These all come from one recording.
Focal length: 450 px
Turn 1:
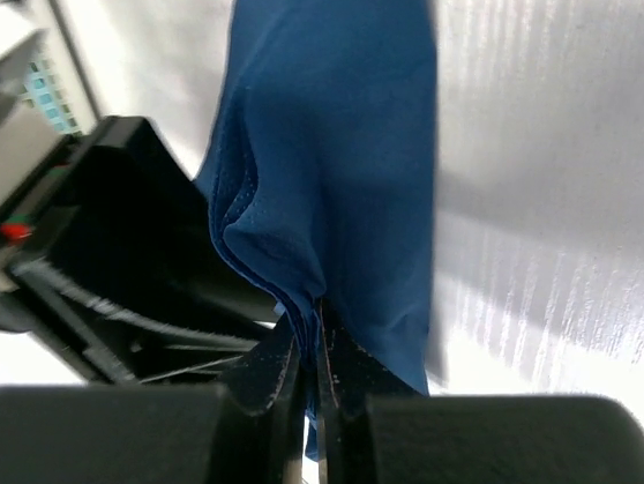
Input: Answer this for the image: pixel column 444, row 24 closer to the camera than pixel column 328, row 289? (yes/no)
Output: yes
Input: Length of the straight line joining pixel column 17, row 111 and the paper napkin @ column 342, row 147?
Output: roughly 106mm
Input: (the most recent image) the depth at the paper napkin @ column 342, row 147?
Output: Maybe 143mm.
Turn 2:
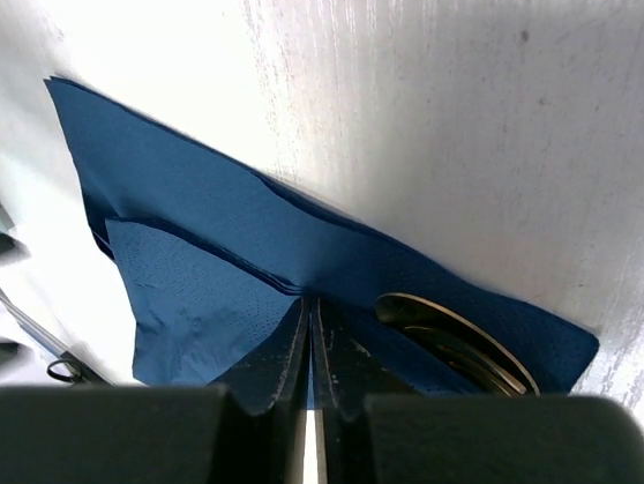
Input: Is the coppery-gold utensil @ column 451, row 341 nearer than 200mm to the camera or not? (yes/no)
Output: yes
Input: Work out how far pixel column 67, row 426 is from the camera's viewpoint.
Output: Around 32mm.
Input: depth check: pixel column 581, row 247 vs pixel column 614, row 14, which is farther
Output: Probably pixel column 581, row 247.
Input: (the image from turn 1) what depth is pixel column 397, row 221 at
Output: Approximately 142mm.
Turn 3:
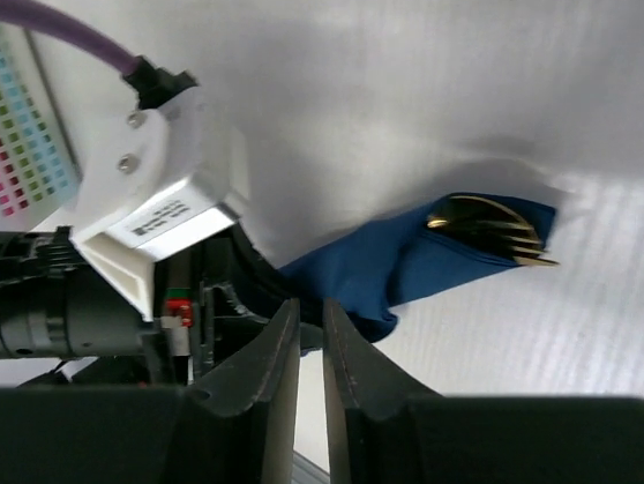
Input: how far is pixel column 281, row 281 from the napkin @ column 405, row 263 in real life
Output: I get 64mm.
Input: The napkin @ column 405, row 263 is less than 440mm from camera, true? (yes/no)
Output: yes
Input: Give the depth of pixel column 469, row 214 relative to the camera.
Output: It's about 186mm away.
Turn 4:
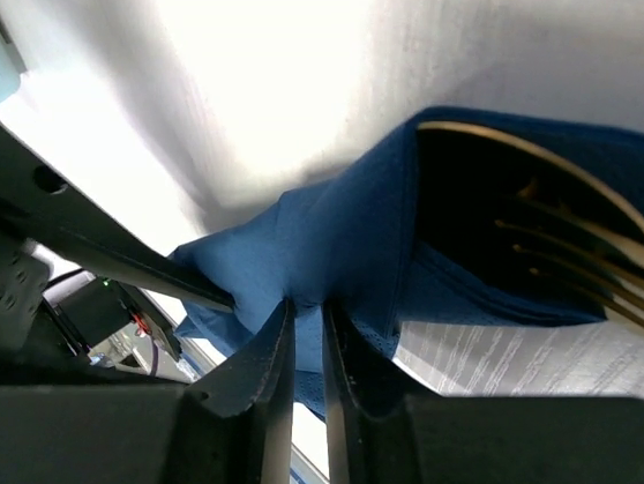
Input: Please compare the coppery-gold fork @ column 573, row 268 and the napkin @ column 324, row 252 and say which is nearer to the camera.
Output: The coppery-gold fork is nearer the lens.
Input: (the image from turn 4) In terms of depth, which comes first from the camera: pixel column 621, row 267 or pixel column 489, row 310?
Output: Closer: pixel column 621, row 267
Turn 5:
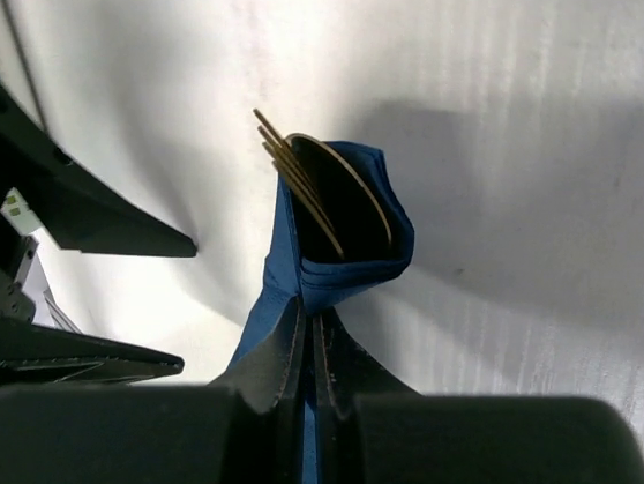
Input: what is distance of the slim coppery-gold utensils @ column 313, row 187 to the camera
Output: Maybe 131mm.
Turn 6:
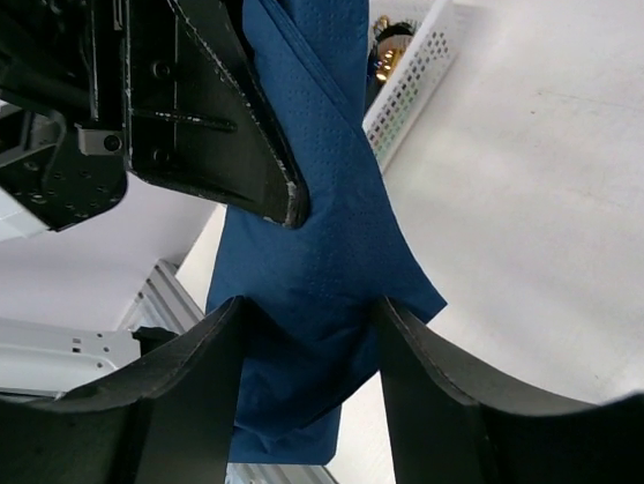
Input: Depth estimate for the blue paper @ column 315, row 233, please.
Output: 126mm or so.
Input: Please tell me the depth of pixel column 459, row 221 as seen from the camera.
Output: Roughly 464mm.
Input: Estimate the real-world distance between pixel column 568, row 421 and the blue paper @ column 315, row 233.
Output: About 90mm.
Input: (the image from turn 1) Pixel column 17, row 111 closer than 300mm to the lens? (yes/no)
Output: yes
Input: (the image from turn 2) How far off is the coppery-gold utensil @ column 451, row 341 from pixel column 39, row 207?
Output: My estimate is 275mm.
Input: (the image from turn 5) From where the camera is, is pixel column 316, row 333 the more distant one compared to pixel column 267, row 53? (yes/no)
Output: no
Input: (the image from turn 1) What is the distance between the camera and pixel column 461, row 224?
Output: Roughly 133mm from the viewpoint.
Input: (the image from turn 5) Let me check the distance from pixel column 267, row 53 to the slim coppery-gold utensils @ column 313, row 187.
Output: Straight line: 61mm.
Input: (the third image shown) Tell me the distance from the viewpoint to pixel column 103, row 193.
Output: It's 127mm away.
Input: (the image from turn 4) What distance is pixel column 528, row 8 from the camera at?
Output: The camera is 63mm from pixel column 528, row 8.
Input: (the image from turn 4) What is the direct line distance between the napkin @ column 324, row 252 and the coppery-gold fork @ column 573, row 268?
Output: It comes to 62mm.
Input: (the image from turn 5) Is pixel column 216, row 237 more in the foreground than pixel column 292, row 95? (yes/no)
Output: no
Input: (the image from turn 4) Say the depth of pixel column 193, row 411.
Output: Roughly 38mm from the viewpoint.
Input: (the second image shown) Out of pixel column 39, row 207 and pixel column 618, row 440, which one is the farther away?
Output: Pixel column 39, row 207 lies farther out.
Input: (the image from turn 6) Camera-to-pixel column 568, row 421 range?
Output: Roughly 41mm.
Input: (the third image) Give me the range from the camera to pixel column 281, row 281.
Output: Looks like 232mm.
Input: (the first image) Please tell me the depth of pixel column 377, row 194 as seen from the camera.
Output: Depth: 142mm.
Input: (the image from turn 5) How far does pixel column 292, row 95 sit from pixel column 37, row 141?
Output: Best guess: 124mm.
